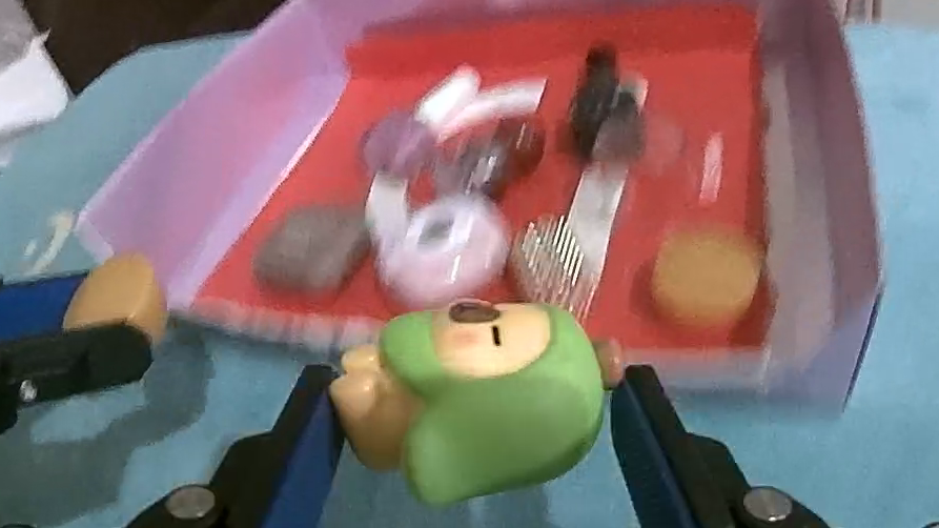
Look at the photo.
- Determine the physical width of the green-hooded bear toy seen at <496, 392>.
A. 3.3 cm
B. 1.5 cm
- A
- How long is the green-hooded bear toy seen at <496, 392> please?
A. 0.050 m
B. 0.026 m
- A
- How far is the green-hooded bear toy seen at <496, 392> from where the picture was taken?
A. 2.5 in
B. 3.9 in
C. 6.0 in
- B
